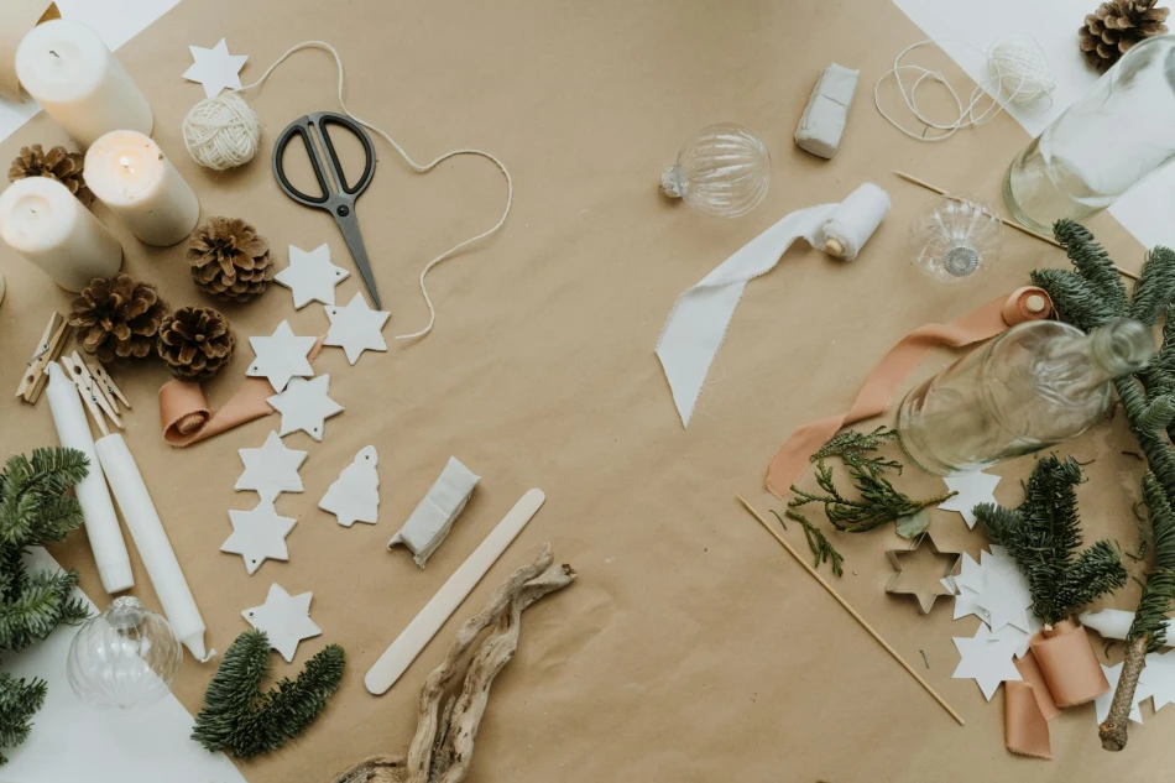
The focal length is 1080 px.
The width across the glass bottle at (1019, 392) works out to 8.2 centimeters.
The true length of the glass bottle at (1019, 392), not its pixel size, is 19.0 centimeters.
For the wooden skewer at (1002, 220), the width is 0.3 centimeters.
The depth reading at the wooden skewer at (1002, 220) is 87.7 centimeters.
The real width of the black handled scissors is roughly 7.2 centimeters.
